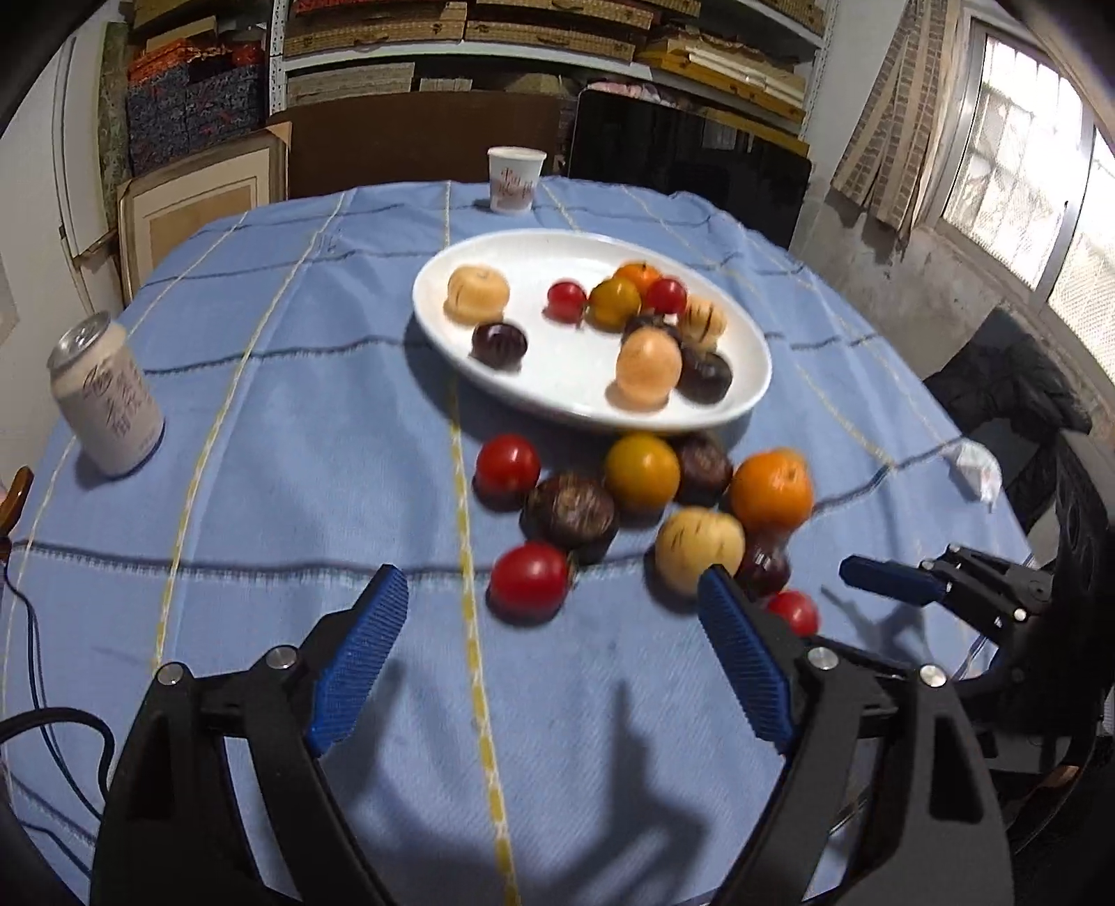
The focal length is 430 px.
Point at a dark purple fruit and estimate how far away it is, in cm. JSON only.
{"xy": [497, 344], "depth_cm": 23.7}
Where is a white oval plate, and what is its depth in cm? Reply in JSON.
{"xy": [566, 372], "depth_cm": 26.6}
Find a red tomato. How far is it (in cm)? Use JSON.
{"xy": [795, 608], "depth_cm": 16.0}
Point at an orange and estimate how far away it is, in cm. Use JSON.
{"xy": [772, 488], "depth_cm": 19.2}
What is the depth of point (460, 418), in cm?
23.7
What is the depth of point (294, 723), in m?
0.05
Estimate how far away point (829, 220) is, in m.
1.27
